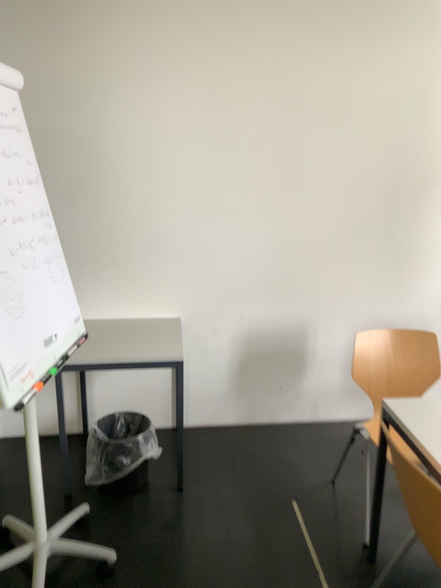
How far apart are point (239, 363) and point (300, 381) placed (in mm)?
422

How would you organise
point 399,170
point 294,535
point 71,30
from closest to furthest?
point 294,535 < point 71,30 < point 399,170

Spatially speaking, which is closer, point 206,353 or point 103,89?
point 103,89

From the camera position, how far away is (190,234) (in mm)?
2775

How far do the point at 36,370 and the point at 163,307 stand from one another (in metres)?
1.32

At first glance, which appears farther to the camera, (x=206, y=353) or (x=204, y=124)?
(x=206, y=353)

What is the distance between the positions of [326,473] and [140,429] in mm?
1014

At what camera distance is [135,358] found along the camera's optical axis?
2.35m

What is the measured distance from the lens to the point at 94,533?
6.96 ft

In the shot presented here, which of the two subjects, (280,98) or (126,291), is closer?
(280,98)

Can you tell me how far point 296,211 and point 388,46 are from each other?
1.00m

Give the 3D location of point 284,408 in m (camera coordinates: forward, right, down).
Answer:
(3.12, 0.42, 0.78)

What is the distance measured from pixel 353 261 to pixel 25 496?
2.17 meters

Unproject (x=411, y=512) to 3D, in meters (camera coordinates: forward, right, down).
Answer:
(1.51, 0.59, 0.69)

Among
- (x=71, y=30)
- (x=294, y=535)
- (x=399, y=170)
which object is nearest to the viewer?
(x=294, y=535)

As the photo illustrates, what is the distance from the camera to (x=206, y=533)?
2.17 metres

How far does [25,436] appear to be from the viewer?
1714 mm

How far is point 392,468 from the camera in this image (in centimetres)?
148

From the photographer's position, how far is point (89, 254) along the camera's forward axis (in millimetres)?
2752

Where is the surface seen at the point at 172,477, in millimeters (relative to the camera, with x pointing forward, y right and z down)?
(2559, -248, 998)

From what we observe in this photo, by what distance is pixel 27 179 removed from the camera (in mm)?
1759

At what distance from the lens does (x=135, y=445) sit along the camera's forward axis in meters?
2.41

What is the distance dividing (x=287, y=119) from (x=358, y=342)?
4.13 ft
